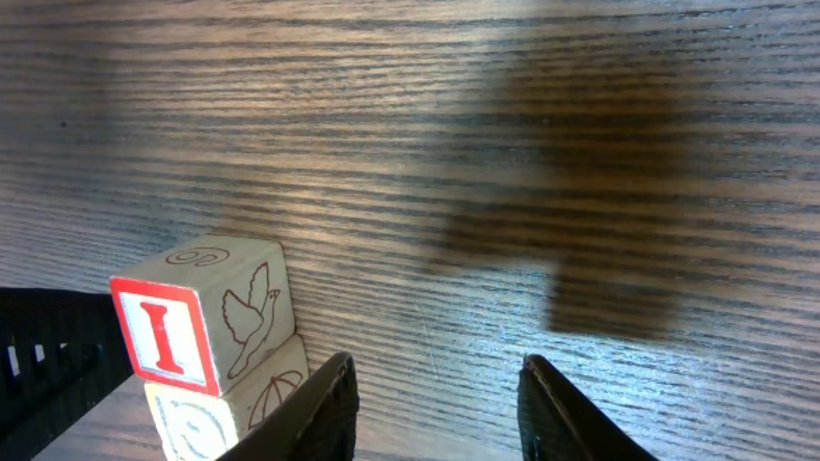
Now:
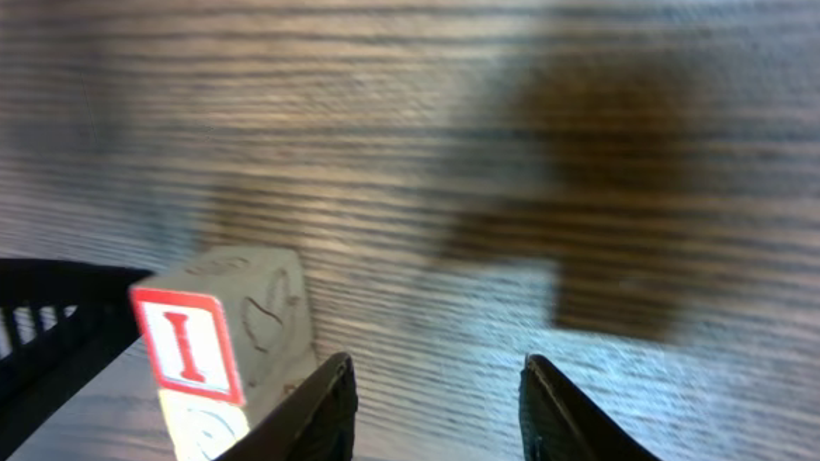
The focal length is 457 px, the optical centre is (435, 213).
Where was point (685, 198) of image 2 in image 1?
[673, 183]
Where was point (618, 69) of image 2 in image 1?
[604, 51]
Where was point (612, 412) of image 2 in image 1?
[601, 400]
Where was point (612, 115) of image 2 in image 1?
[598, 99]
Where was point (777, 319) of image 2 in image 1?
[765, 304]
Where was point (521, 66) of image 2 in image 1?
[505, 49]
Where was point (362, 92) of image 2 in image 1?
[346, 77]
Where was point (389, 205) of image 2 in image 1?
[375, 194]
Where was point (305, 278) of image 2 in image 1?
[289, 270]
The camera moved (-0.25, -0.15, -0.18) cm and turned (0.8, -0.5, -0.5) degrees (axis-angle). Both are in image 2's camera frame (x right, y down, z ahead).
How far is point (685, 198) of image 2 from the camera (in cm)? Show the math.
In image 1: (673, 183)
Lens distortion: small
With the camera's turn undone = (673, 183) rotated by (-0.8, 0.5, 0.5) degrees = (678, 191)
Parallax in x = 678 - 685 = -7 px, too small to triangulate
Depth by eye ≈ 9.0 cm
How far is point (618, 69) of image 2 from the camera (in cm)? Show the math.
In image 1: (604, 51)
Lens distortion: small
With the camera's turn undone = (604, 51) rotated by (-0.8, 0.5, 0.5) degrees = (609, 59)
Parallax in y = 59 - 69 = -10 px
Pixels from centre = 59 - 213 = -154 px
Depth = (focal length × move down - pixels from centre × move ahead) / parallax = (457 × (-0.15) - (-154) × (-0.18)) / (-10) = (-68.55 - 27.72) / (-10) = -96.27 / (-10) = 9.6 cm
